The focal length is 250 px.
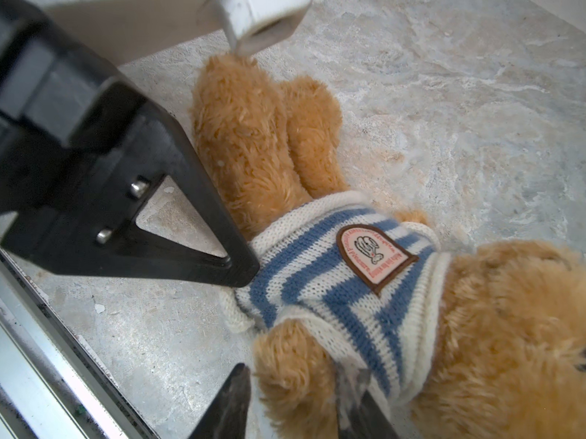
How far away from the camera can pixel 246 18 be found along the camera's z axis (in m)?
0.092

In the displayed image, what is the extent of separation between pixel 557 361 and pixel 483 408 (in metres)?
0.034

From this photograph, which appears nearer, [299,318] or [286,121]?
[299,318]

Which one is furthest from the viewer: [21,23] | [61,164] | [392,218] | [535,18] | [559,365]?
[535,18]

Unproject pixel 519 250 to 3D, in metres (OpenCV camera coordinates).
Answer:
(0.114, 0.015, 0.127)

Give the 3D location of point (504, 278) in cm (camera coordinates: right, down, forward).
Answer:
(9.9, 2.6, 11.6)

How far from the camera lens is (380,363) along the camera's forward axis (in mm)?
97

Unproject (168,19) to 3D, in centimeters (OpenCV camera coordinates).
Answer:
(-4.4, -6.5, 9.1)

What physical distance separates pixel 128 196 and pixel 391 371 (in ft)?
0.396

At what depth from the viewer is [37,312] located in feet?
0.623

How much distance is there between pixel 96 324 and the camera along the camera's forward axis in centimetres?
19.1

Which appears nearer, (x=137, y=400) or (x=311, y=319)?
(x=311, y=319)

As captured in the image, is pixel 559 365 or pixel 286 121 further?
pixel 286 121

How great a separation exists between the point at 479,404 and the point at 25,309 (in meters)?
0.305

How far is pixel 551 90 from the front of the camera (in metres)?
0.344

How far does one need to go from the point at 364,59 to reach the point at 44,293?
1.332 ft

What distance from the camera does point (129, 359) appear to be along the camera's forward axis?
0.606ft

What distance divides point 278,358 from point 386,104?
0.992ft

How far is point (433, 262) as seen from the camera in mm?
128

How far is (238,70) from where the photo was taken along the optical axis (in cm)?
14.6

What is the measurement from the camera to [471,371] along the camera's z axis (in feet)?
0.328

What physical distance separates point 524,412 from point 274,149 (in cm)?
16.1

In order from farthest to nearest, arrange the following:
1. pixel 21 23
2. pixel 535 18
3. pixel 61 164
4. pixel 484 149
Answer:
pixel 535 18
pixel 484 149
pixel 61 164
pixel 21 23
